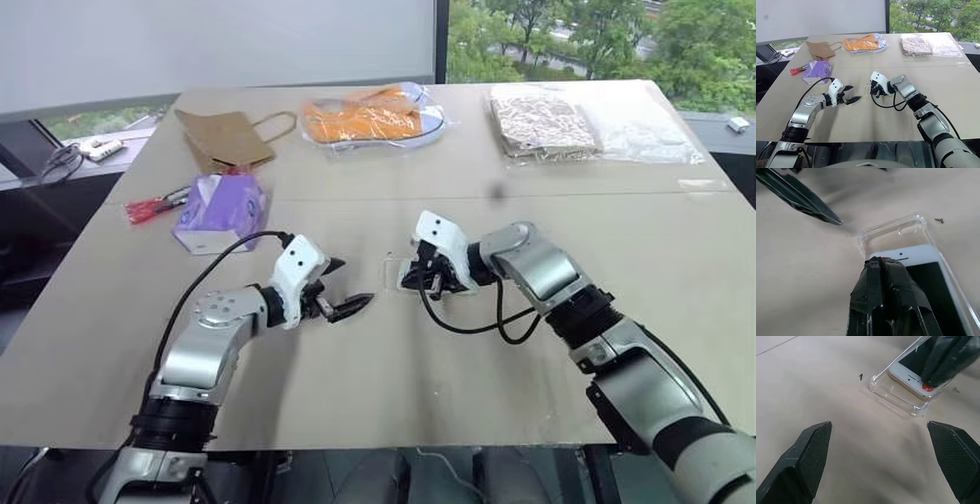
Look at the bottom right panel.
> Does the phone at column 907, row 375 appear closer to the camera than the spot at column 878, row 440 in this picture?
No.
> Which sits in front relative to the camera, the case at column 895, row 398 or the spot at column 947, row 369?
The spot at column 947, row 369 is closest.
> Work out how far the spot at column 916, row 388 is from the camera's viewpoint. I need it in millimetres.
That's 127 millimetres.
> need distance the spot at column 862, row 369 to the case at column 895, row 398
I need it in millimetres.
About 57 millimetres, straight-line.
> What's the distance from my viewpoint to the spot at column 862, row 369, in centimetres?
The spot at column 862, row 369 sits about 15.7 centimetres away.
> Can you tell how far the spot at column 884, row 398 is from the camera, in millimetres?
It's about 135 millimetres away.
